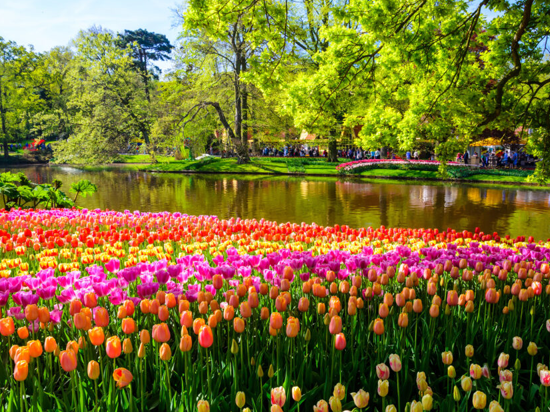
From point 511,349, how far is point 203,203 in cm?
1608

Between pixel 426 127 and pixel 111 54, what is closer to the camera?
pixel 426 127

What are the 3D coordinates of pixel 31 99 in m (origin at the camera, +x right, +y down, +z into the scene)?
(-28.50, -12.48, 53.85)

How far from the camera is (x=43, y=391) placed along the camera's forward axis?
2.18 metres

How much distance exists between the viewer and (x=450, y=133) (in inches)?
348

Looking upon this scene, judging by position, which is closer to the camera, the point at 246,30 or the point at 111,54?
the point at 246,30

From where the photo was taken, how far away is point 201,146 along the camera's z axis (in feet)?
121

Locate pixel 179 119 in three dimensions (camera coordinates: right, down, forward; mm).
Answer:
(-6714, -6122, 32168)

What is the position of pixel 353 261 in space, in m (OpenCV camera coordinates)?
(0.59, 0.42, 3.37)

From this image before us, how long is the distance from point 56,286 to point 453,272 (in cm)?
270

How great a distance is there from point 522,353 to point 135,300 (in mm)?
2471

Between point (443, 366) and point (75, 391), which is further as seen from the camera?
point (443, 366)

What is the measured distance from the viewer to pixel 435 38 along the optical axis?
8646 mm

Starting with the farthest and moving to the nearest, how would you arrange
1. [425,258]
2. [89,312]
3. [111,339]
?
[425,258], [89,312], [111,339]

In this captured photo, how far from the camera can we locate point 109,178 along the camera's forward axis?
30.0 meters

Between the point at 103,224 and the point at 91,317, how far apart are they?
17.4 feet

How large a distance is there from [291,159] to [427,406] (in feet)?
124

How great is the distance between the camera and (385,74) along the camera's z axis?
11640 millimetres

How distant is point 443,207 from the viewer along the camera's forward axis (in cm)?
1702

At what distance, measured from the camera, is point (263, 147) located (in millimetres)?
53554

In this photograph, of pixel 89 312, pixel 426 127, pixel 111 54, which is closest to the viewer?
pixel 89 312

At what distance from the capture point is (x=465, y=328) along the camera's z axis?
10.1ft

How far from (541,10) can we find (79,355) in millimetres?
9590
